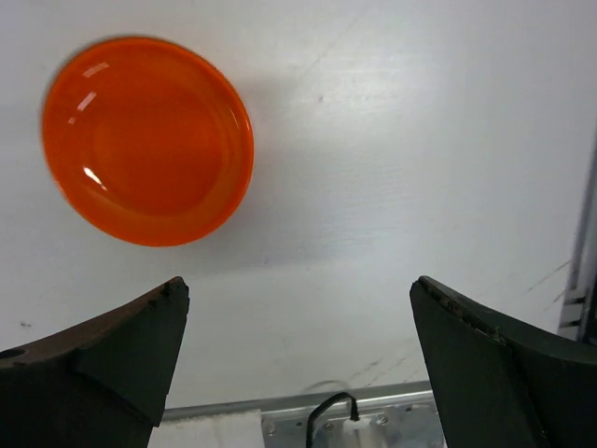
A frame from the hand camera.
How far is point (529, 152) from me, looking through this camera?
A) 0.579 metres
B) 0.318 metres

B)

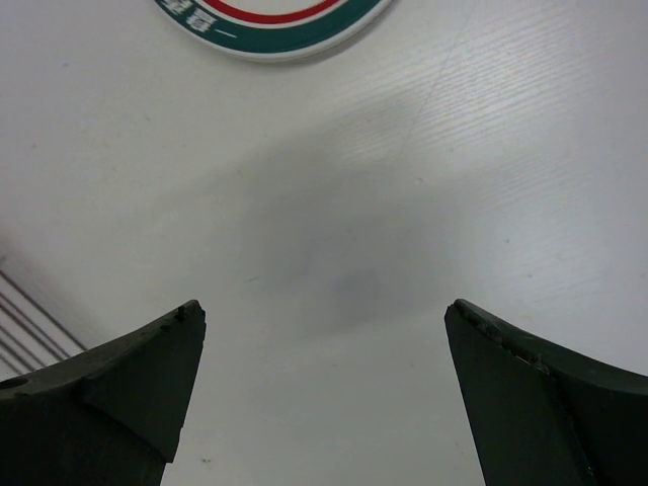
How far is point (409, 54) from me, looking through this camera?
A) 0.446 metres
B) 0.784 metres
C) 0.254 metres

C)

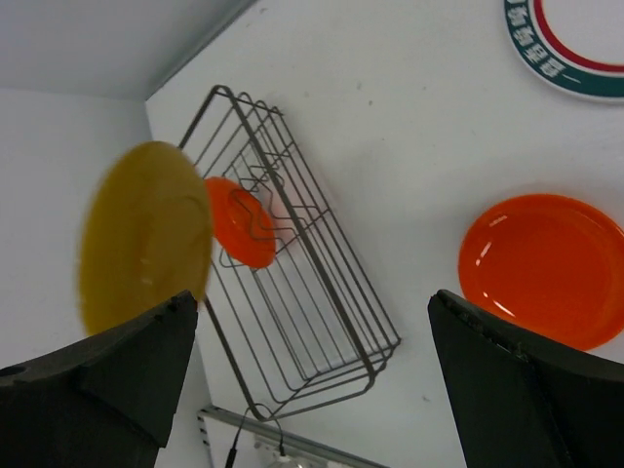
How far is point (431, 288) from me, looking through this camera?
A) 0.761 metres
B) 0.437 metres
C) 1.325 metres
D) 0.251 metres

B)

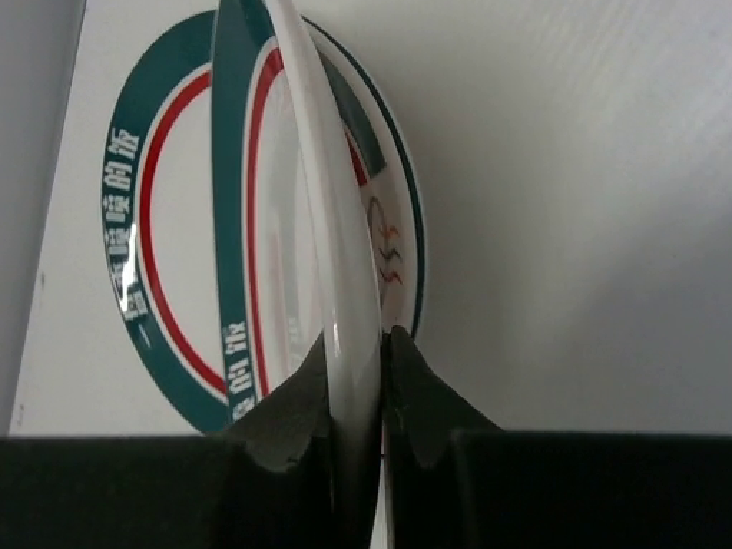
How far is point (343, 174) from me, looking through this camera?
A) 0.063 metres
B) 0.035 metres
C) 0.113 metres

C)

